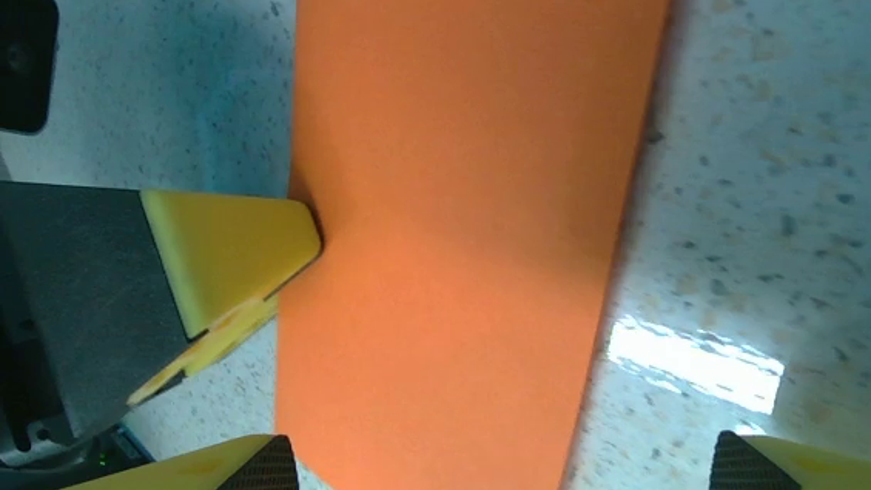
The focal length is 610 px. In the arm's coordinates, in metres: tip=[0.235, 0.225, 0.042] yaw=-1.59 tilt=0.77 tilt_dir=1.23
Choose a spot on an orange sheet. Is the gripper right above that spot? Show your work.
Orange sheet: pixel (484, 3)
Spot straight below the gripper: (627, 383)
Offset right in the picture ≈ -0.033 m
Offset up in the picture ≈ 0.073 m
Picture right, in the arm's axes = (cos(yaw), sin(yaw)) = (cos(-1.59), sin(-1.59)) = (-0.019, -1.000)
Picture up, in the arm's axes = (-sin(yaw), cos(yaw)) = (1.000, -0.019)
Move = offset right × picture right + offset up × picture up = -0.033 × (-0.019, -1.000) + 0.073 × (1.000, -0.019) = (0.074, 0.032) m
New position = tip + move = (0.235, 0.225) + (0.074, 0.032) = (0.309, 0.257) m
Distance to move = √(0.074² + 0.032²) = 0.081 m
Lined up (within 0.02 m)? 0.081 ≥ 0.02, so no
